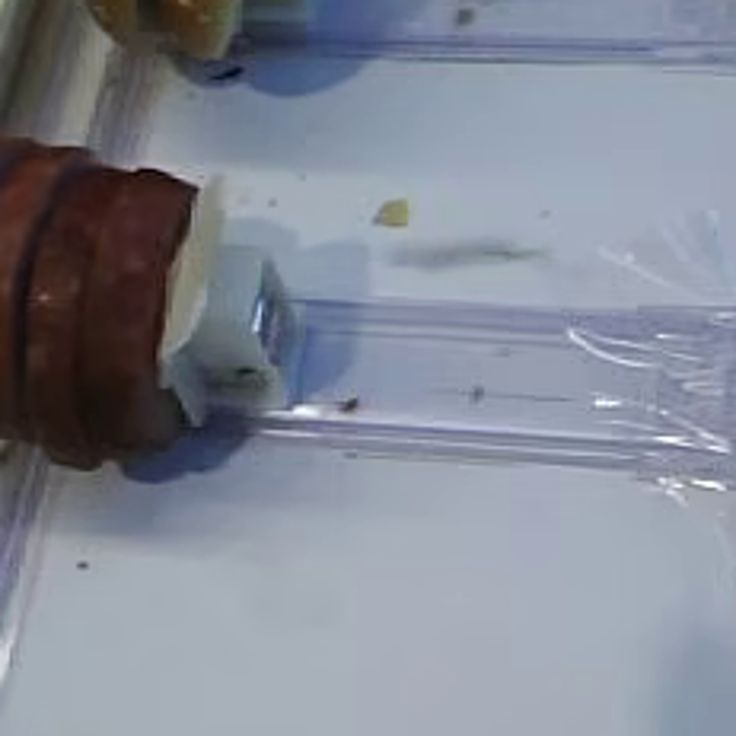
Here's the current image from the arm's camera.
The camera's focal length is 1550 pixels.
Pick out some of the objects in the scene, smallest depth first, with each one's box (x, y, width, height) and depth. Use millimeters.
red sausage slice: [25, 166, 102, 302], 314 mm
red sausage slice: [76, 169, 122, 287], 314 mm

